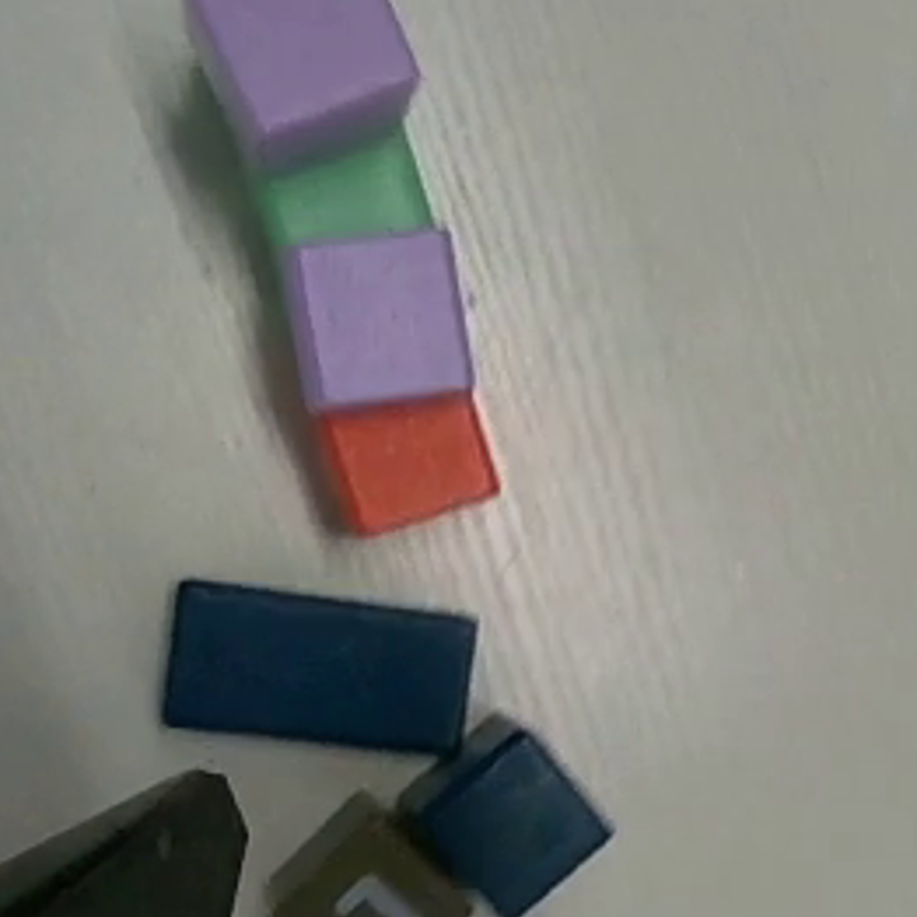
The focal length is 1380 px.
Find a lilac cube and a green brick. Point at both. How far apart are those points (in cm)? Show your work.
Lilac cube: at (292, 22), depth ≈ 22.0 cm
Green brick: at (369, 190), depth ≈ 25.4 cm
Offset across the image ≈ 1.7 cm
Depth offset = 25.4 − 22.0 = 3.4 cm
Distance = √(offset across the image² + depth offset²) = √(1.7² + 3.4²) = 3.8 cm
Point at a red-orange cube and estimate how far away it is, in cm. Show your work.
Location: (407, 463)
Opposite edges: (335, 479), (482, 434)
Size in the image = √((482 − 335)² + (479 − 434)²) = 154 px
Actual size ≈ 2.9 cm
Depth = focal length × actual size / size in the image = 1380 × 2.9 / 154 = 26.0 cm
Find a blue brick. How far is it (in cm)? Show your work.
Location: (267, 663)
Opposite edges: (169, 652), (468, 689)
Size in the image = √((468 − 169)² + (689 − 652)²) = 301 px
Actual size ≈ 5.9 cm
Depth = focal length × actual size / size in the image = 1380 × 5.9 / 301 = 27.0 cm
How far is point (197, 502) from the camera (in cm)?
27.9
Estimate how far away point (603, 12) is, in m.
0.295
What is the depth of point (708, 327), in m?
0.308
